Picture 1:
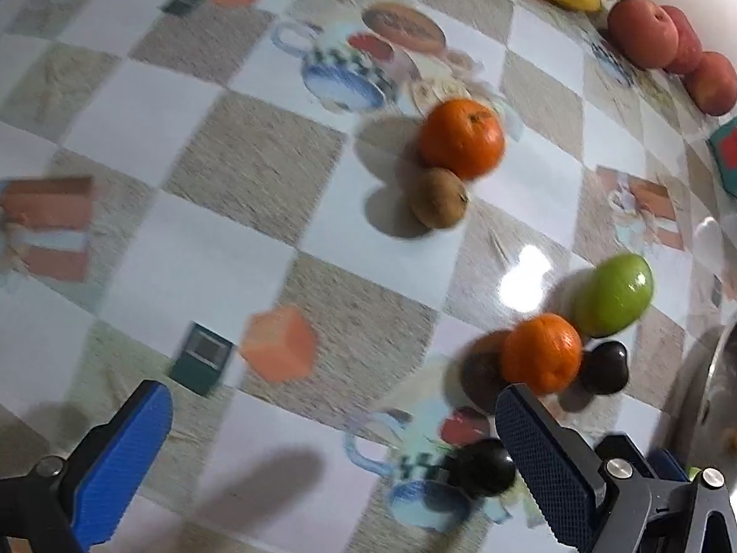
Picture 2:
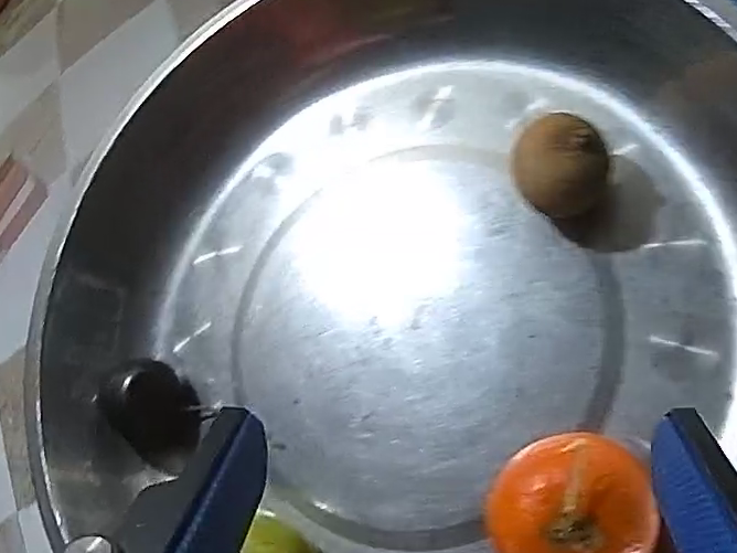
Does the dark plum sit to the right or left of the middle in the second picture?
left

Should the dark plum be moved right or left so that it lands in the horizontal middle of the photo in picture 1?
left

